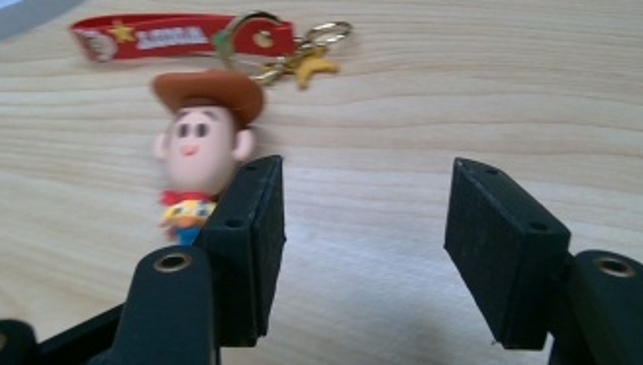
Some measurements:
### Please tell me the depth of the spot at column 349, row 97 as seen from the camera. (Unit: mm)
179

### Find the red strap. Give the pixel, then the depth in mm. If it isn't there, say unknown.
column 179, row 36, 194mm

